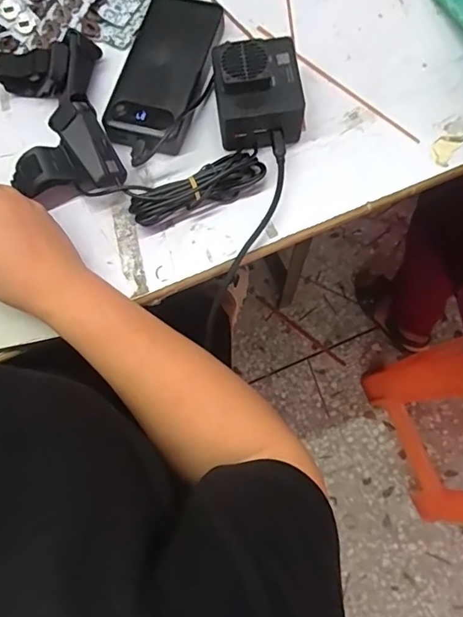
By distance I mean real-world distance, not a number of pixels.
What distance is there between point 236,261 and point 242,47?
0.181 m

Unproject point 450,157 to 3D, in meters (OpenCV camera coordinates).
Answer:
(0.197, -0.136, 0.435)

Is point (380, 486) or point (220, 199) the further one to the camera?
point (380, 486)

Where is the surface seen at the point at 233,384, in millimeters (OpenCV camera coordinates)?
(1, 54, 333)

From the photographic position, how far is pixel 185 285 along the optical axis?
0.409 m

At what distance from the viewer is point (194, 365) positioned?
1.101ft

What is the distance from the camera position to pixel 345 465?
1.108 metres

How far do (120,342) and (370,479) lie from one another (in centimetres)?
94.4

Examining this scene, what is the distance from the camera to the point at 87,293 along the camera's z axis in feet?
1.136

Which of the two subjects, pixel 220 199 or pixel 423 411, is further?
pixel 423 411

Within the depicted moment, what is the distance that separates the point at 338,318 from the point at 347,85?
2.634ft

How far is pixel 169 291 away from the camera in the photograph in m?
0.409

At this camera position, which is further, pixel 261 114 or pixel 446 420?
pixel 446 420

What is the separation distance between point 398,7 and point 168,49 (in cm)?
23.4

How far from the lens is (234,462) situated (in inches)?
12.10

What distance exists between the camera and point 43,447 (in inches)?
9.43

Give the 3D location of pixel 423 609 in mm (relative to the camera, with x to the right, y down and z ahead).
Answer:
(426, 670, 1030)

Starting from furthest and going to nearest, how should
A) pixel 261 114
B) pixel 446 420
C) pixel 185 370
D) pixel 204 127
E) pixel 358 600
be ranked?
1. pixel 446 420
2. pixel 358 600
3. pixel 204 127
4. pixel 261 114
5. pixel 185 370

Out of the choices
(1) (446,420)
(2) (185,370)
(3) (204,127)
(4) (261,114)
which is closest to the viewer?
(2) (185,370)

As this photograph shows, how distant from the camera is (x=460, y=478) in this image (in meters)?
1.104

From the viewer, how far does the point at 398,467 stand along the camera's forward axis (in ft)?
3.663

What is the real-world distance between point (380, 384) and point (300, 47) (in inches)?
30.20

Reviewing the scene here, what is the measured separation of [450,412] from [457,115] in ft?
2.876
